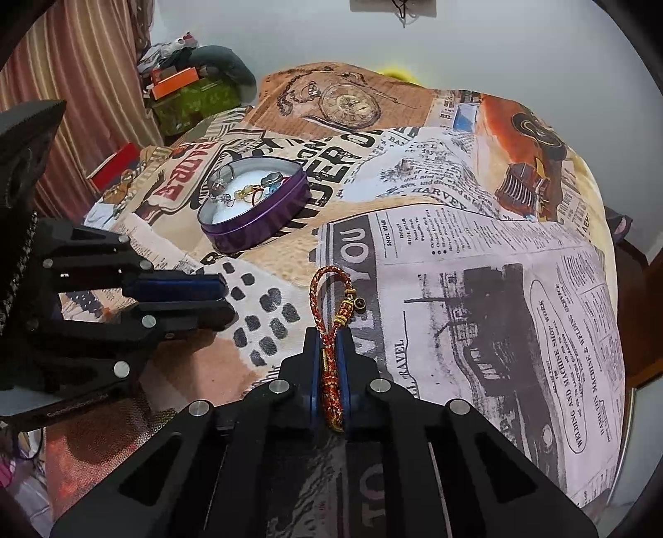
> Between pixel (426,356) and pixel (170,210), what's closest to the camera? Use a full sentence.
Of pixel (426,356) and pixel (170,210), the one in front from the camera's view is pixel (426,356).
> Tell me the distance from the camera to pixel (178,272). Round it. Use a full sentence.
Along the camera's viewing axis, pixel (178,272) is 13 centimetres out.
> Find the distance between pixel (189,326) and the camera. Round it. Use a full sentence.
From the look of it, pixel (189,326) is 11 centimetres from the camera.
> Estimate how far pixel (185,447) lies from pixel (170,210) in the physical scene. Round it. Use a full sentence.
The segment joining pixel (170,210) and pixel (185,447) has a length of 28 centimetres.
> How much distance separates the camera from pixel (306,144)? Round it. Use a full sentence.
From the look of it, pixel (306,144) is 28 centimetres from the camera.
> Please identify which of pixel (185,447) and pixel (319,285) is nearest the camera. Use a full sentence.
Comparing pixel (185,447) and pixel (319,285), the smaller distance from the camera belongs to pixel (185,447).
